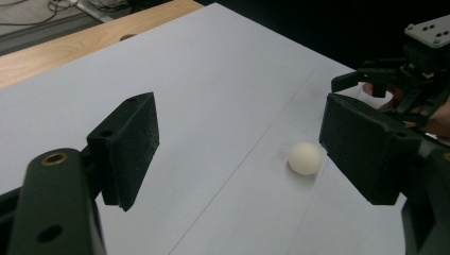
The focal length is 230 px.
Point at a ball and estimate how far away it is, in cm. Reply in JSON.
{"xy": [305, 157], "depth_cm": 26.9}
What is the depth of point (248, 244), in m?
0.23
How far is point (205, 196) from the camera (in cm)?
25.1
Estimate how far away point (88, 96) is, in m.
0.31
